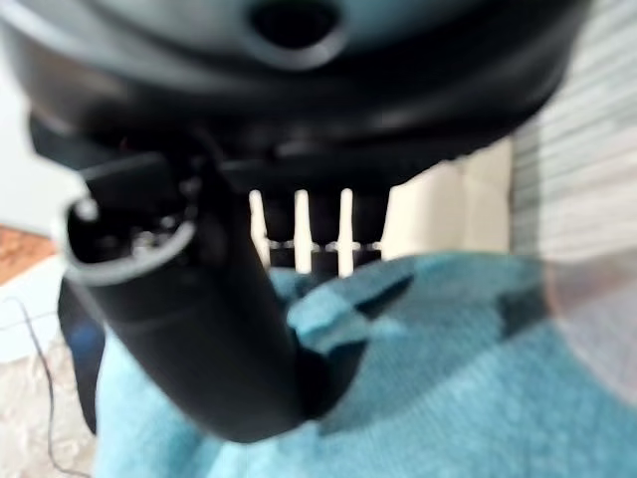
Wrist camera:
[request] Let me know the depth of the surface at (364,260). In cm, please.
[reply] 14.0 cm.
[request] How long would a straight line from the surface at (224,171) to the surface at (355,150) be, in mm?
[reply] 28 mm.
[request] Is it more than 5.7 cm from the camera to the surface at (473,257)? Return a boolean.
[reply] True
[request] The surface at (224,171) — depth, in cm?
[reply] 6.5 cm.
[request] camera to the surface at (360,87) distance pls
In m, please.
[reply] 0.049 m.
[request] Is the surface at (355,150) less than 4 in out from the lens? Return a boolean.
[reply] True
